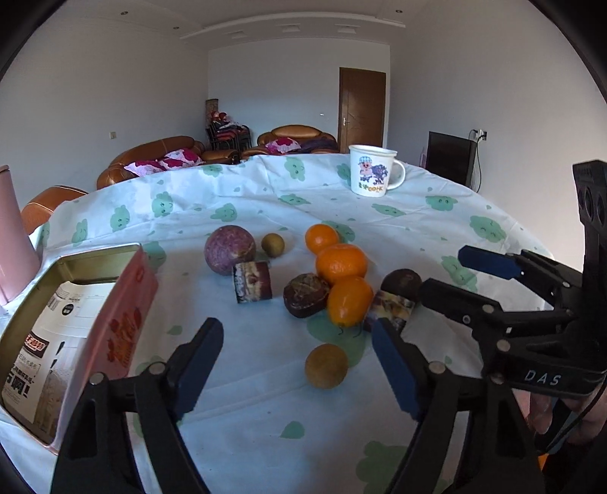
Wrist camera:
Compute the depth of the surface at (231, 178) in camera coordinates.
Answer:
41.4 cm
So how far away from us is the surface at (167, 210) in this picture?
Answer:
36.5 cm
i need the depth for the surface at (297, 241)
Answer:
27.9 cm
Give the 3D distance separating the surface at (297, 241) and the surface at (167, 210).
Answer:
25.8 cm
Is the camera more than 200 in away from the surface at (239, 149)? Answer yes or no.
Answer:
no
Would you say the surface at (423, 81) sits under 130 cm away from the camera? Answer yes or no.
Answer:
no
